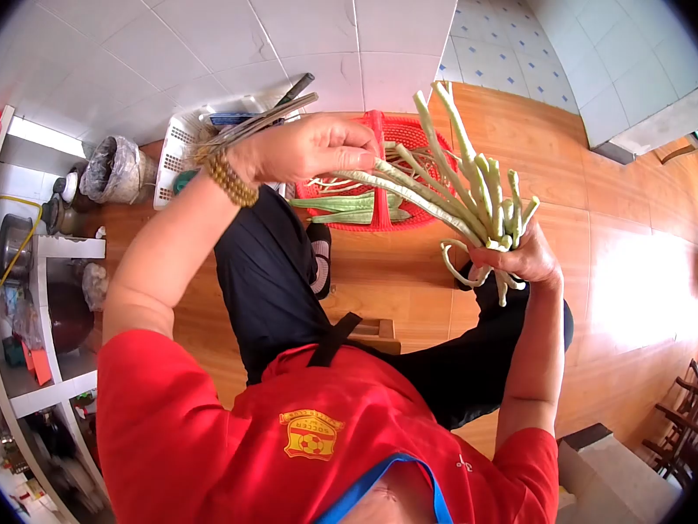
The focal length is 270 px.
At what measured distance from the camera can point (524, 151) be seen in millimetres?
759

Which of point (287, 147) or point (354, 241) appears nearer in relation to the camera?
point (287, 147)

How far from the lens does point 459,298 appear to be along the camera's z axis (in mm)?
752

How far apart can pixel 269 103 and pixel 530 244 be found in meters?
0.78

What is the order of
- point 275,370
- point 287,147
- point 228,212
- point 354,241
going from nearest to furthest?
point 287,147 → point 228,212 → point 275,370 → point 354,241

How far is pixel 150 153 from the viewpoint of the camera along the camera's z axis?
34.44 inches

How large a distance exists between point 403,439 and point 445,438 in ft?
0.20

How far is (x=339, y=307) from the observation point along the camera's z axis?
80.4 cm

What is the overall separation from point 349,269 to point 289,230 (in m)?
0.40

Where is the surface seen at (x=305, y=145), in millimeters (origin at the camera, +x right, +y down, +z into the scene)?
(-34, -93, 199)

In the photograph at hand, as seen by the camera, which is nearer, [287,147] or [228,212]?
[287,147]

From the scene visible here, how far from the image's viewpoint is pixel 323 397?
0.760 feet

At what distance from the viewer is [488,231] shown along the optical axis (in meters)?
0.25

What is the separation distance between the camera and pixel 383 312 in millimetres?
798

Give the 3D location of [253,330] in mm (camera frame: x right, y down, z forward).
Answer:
(-146, 105, 386)

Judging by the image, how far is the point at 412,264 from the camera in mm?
788

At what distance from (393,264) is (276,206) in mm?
476

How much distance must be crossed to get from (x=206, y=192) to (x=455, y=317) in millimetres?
749

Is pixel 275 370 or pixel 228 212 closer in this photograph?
pixel 228 212

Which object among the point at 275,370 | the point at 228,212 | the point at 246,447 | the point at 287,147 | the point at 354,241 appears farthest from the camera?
the point at 354,241

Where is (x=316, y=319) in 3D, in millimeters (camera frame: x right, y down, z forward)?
(-53, 96, 436)

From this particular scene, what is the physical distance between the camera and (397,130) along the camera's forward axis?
0.69m

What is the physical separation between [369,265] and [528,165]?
0.69 meters
